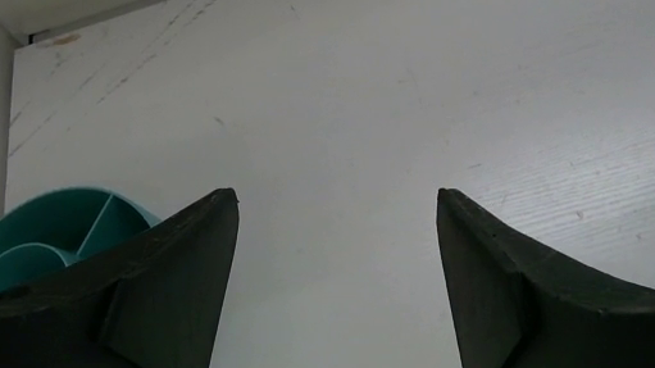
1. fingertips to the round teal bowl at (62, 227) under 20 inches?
Yes
